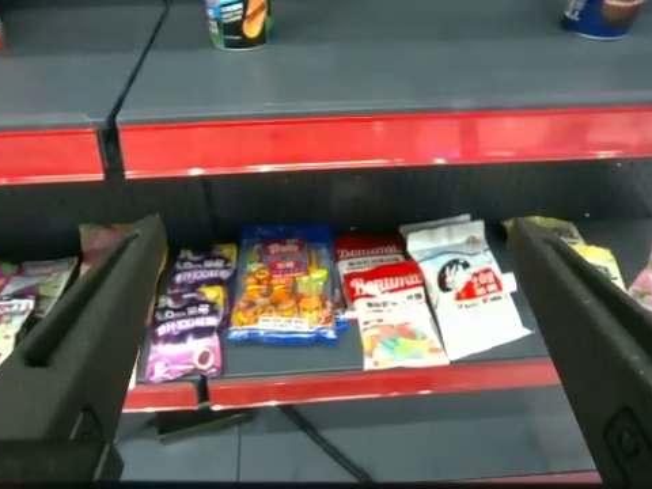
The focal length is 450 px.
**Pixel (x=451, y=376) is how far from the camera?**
66 centimetres

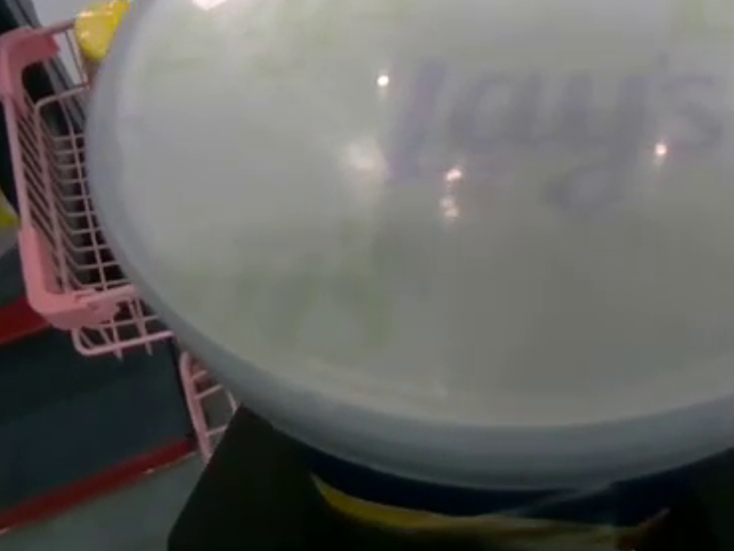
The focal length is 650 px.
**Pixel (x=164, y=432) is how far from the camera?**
106 centimetres

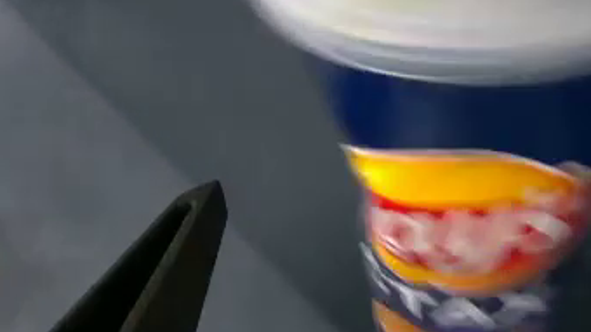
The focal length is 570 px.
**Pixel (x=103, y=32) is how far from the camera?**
40 centimetres

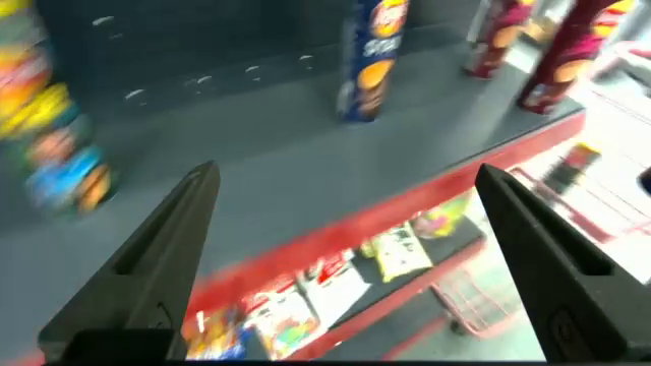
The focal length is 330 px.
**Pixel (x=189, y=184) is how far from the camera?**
11 centimetres

